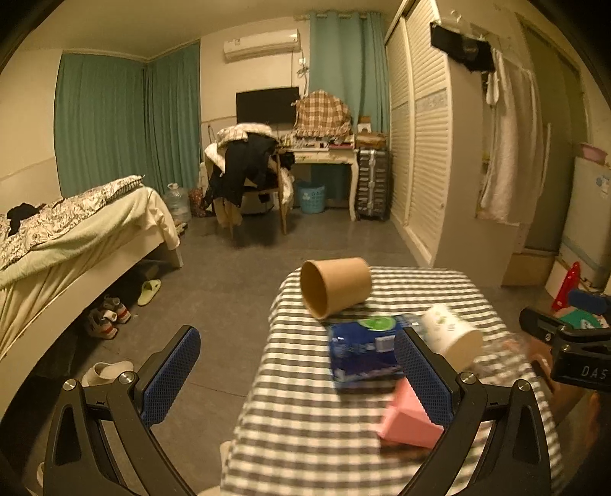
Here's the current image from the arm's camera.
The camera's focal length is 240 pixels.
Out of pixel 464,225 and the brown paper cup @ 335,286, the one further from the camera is pixel 464,225.
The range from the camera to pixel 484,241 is 40 inches.
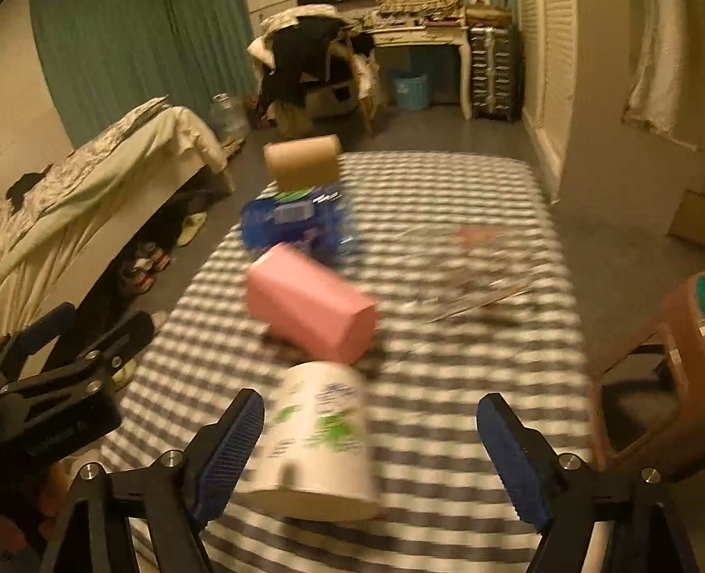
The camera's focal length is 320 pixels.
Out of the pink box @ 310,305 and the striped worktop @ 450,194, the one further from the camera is the striped worktop.
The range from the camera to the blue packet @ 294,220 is 11 inches.
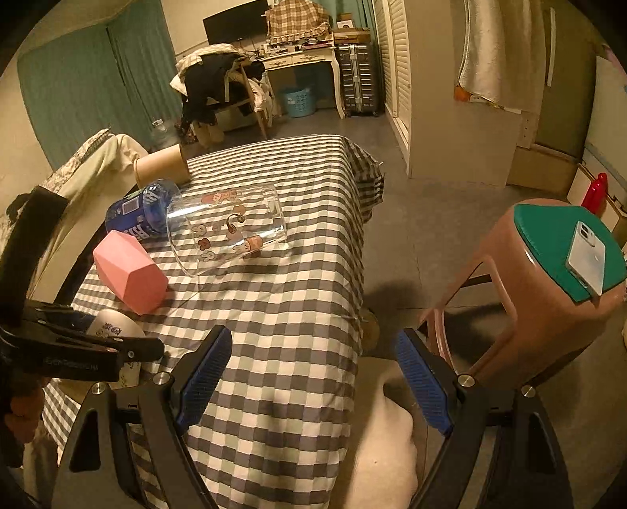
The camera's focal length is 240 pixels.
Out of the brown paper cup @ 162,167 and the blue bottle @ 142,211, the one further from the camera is the brown paper cup.
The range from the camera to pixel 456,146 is 38 inches.
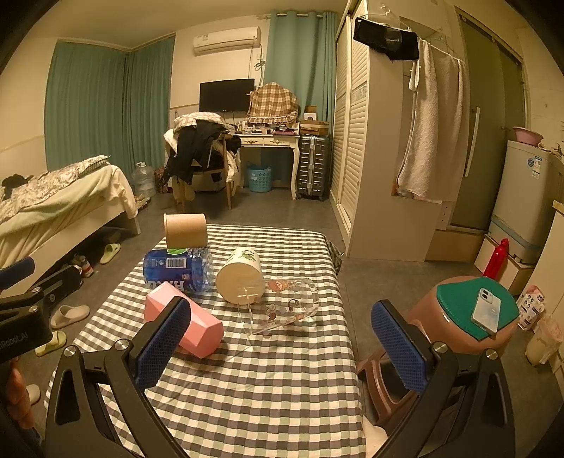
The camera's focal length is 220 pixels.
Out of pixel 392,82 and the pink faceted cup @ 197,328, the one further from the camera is pixel 392,82.
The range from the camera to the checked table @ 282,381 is 8 inches.
